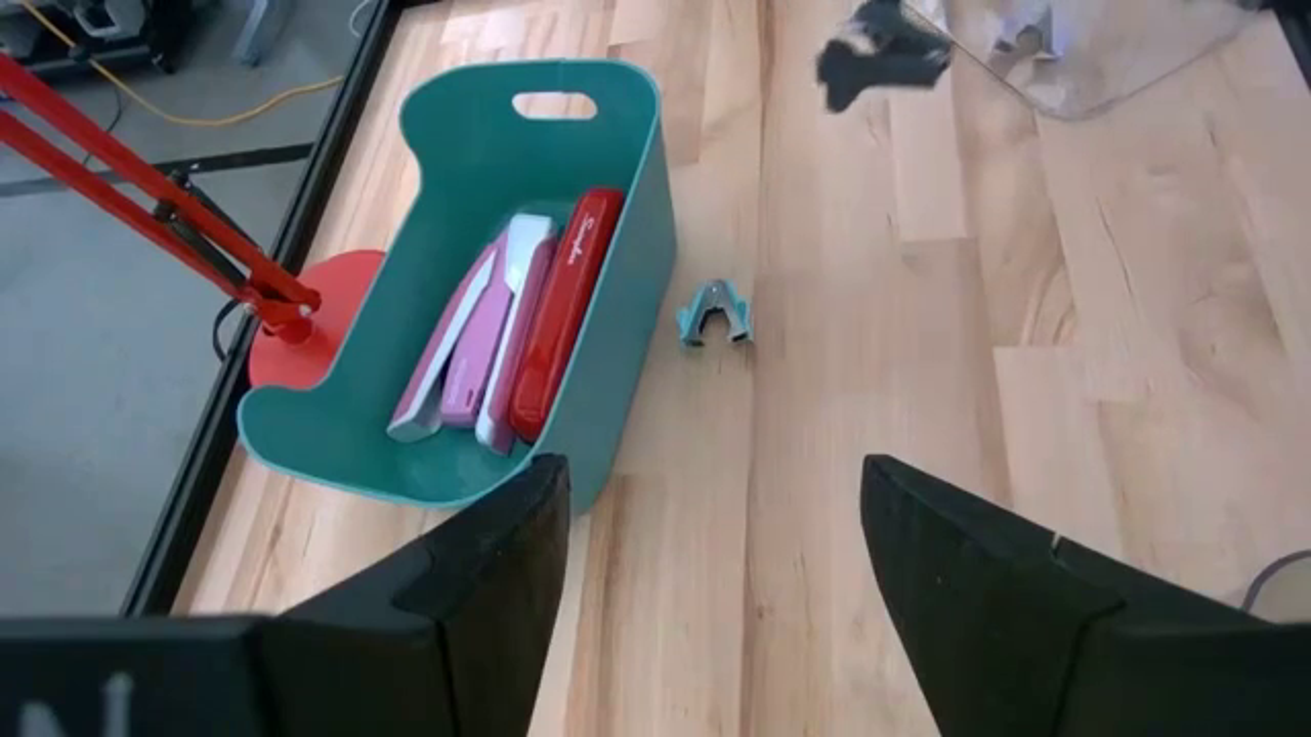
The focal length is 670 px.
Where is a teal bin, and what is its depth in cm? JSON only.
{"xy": [506, 164], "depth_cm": 47.3}
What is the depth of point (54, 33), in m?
2.353
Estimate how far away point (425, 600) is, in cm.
6.2
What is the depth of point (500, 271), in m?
0.450
